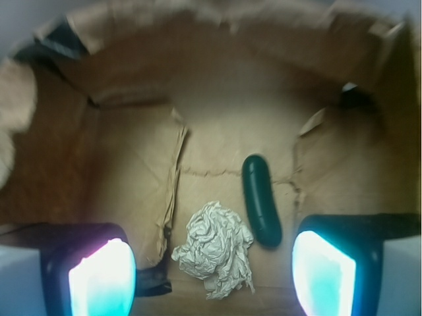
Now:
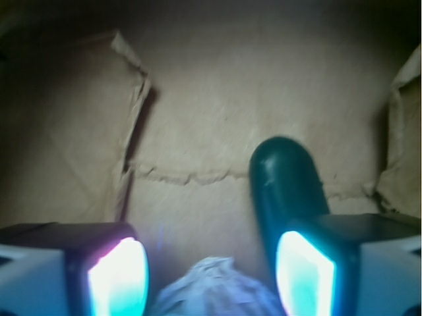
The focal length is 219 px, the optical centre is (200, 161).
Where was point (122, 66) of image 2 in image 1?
[174, 118]
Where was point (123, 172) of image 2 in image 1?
[176, 170]
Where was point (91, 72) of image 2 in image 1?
[157, 120]
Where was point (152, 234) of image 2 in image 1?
[189, 199]
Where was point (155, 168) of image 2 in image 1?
[190, 168]
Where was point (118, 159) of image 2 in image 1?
[173, 164]
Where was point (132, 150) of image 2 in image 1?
[179, 160]
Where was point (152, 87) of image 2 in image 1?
[188, 130]
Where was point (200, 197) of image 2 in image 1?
[211, 182]
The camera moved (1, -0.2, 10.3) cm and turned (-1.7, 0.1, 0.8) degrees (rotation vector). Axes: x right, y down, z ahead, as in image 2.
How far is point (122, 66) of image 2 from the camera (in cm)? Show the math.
Same point in image 1: (174, 118)
Lens distortion: small
Corrected for the turn = (174, 118) rotated by (1.7, -0.1, -0.8) degrees = (173, 112)
Shift in x = 173 − 122 = 51 px
Pixels from centre = 173 − 200 = -27 px
Depth = (focal length × move right − pixels from centre × move ahead) ÷ shift = (219 × 1 − (-27) × 10.3) ÷ 51 = (219 − (-278.1)) ÷ 51 = 497.1 ÷ 51 = 9.7 cm
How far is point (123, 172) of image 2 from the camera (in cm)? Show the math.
Same point in image 1: (176, 170)
Lens distortion: small
Corrected for the turn = (176, 170) rotated by (1.7, -0.1, -0.8) degrees = (176, 164)
Shift in x = 176 − 123 = 53 px
Pixels from centre = 176 − 200 = -24 px
Depth = (focal length × move right − pixels from centre × move ahead) ÷ shift = (219 × 1 − (-24) × 10.3) ÷ 53 = (219 − (-247.2)) ÷ 53 = 466.2 ÷ 53 = 8.8 cm
